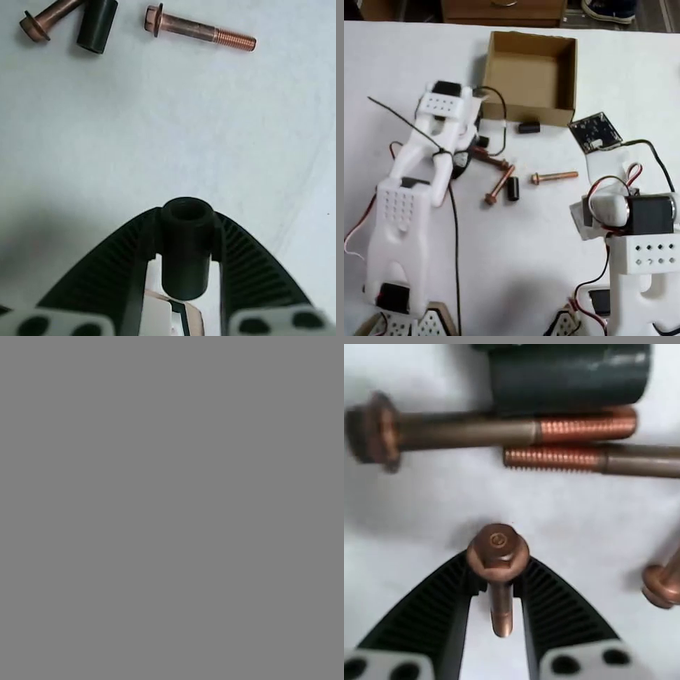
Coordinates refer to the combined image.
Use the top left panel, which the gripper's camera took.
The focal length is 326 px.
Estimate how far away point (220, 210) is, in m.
0.242
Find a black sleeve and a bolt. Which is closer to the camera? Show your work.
Black sleeve: at (185, 250), depth ≈ 12.6 cm
Bolt: at (202, 29), depth ≈ 21.3 cm
Comparison: 12.6 < 21.3
Closer to the camera: black sleeve
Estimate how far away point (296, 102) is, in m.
0.232
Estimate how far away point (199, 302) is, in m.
0.257
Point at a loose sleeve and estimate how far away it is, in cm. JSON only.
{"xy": [98, 24], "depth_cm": 20.3}
